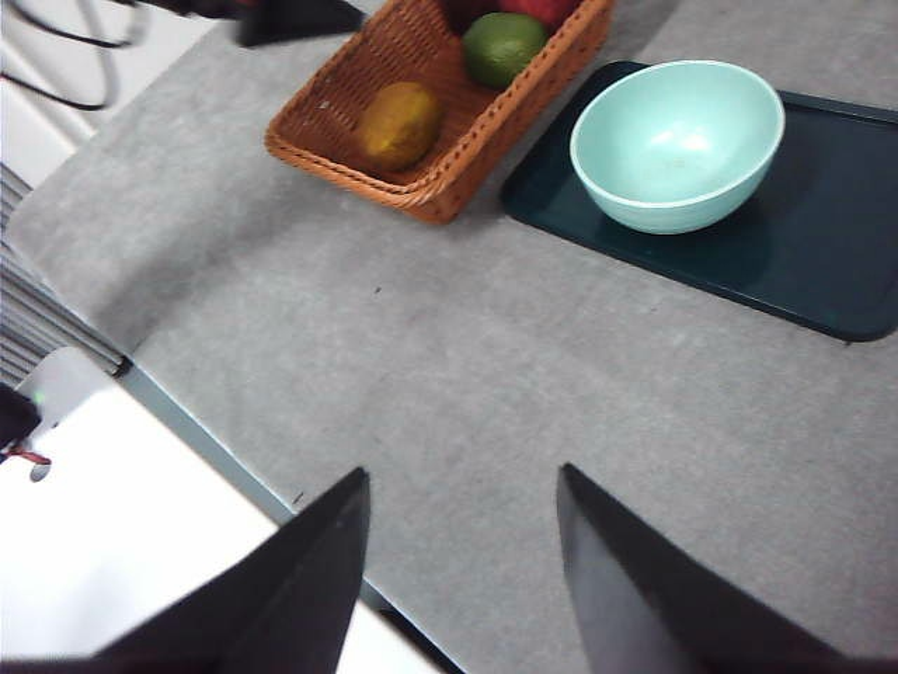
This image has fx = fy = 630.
| range to the white block located at (126, 534) from gripper tips | 15 in |
| range to the golden oval fruit located at (396, 122) from gripper tips | 16 in |
